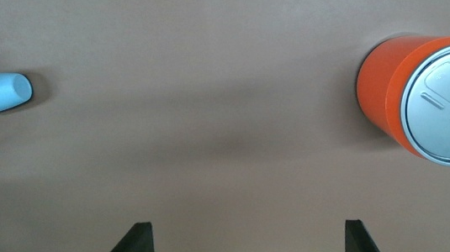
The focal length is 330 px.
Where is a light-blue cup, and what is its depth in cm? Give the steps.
Pixel: (15, 88)
Edge pixels: (16, 73), (16, 105)
Size in pixels = 105 - 73 = 32 px
Real size ≈ 5.6 cm
Distance from the camera = focal length * real size / size in pixels = 330 * 5.6 / 32 = 57.7 cm
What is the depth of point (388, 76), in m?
0.475
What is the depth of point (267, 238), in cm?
67.8
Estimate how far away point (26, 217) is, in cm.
67.6
